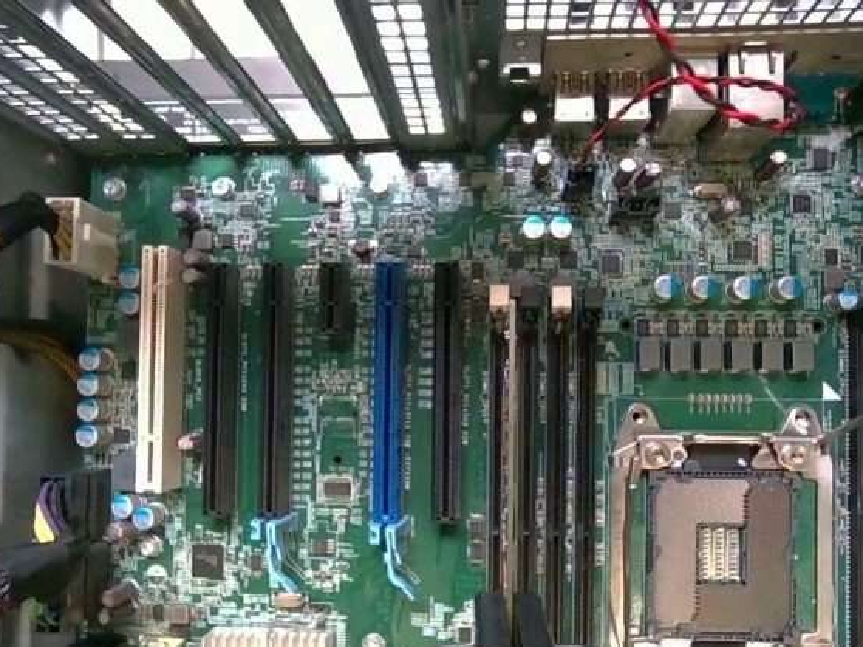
How about the processor socket seen at 719,542, does it exceed 10 cm across?
a: No b: Yes
a
I'd like the distance from the camera to the ram seen at 517,451.
a: 21.5 cm b: 13.8 cm c: 8.8 cm
a
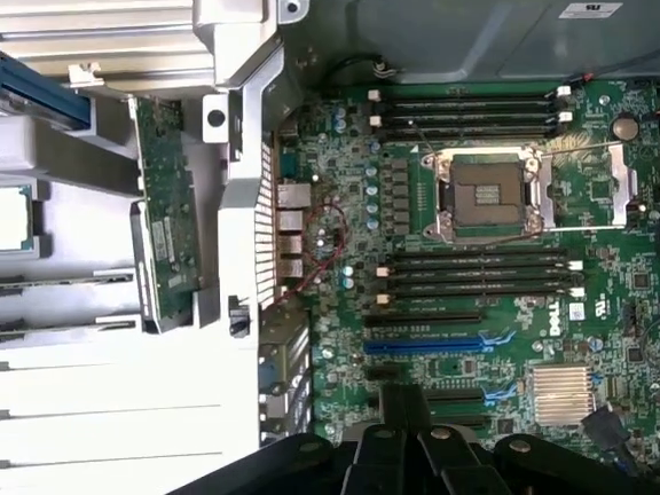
How about the CPU socket seen at 484,190, does it exceed 4 cm across?
a: No b: Yes
b
I'd like the distance from the camera to the motherboard seen at 596,190.
a: 36.1 cm b: 71.5 cm c: 141.3 cm d: 18.3 cm
a
